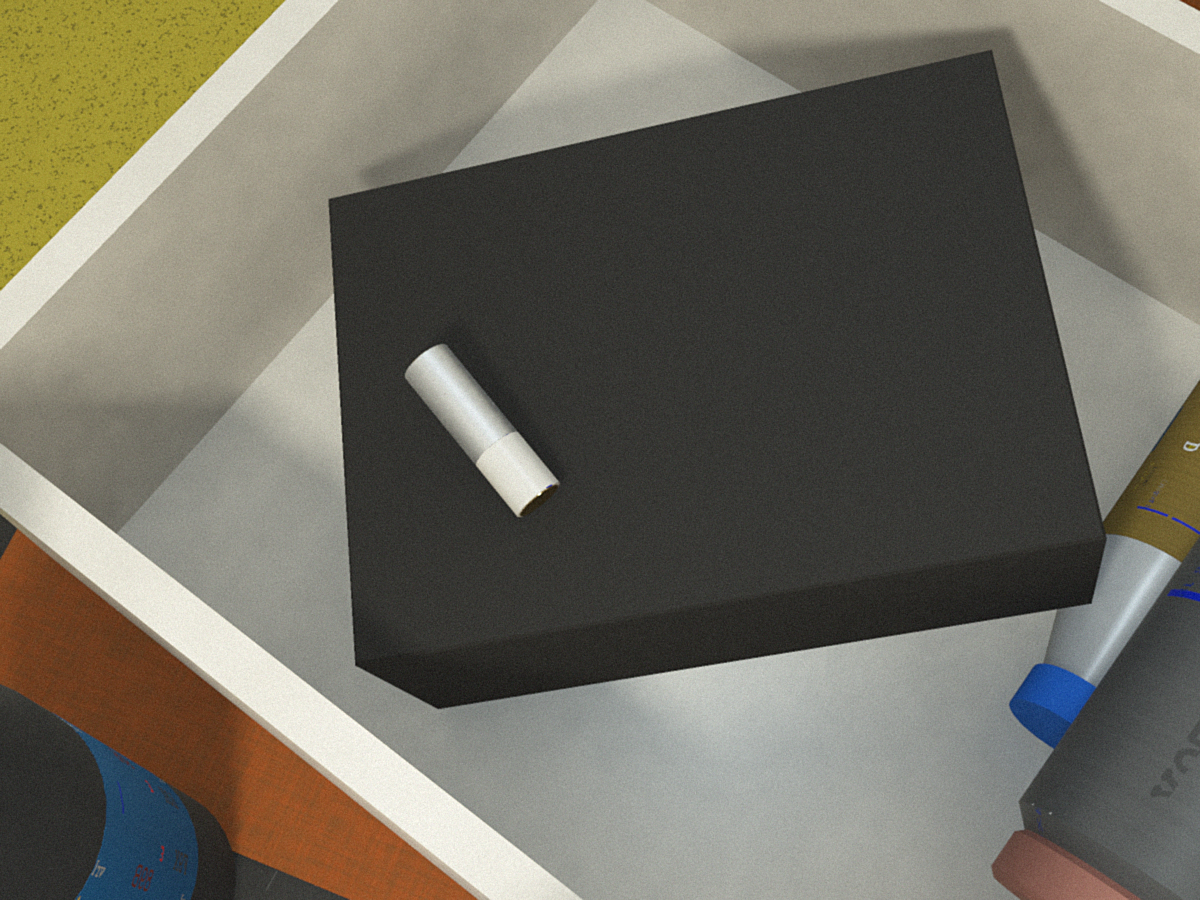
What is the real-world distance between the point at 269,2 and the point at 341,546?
4.074ft

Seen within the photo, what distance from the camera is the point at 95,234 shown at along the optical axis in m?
0.42

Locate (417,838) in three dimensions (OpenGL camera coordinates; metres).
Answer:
(-0.041, -0.088, -0.360)

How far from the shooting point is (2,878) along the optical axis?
1.094 ft

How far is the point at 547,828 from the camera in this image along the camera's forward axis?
0.47 meters

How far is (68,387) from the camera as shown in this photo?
0.45 metres

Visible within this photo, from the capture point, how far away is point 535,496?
1.359 ft

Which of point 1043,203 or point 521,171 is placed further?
point 1043,203

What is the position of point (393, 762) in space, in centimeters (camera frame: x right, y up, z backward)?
(-4.8, -7.2, -36.6)

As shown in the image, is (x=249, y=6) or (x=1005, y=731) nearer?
(x=1005, y=731)

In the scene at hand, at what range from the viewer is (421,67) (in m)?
0.51

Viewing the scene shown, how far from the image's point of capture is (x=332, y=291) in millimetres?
545

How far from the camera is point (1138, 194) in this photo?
0.49 m

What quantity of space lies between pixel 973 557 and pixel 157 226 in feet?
0.78

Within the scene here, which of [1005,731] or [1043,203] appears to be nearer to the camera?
[1005,731]

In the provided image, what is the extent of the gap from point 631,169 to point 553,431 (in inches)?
3.19

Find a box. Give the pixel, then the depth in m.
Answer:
[712,394], 0.426 m

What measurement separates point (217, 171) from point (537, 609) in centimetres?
15.4
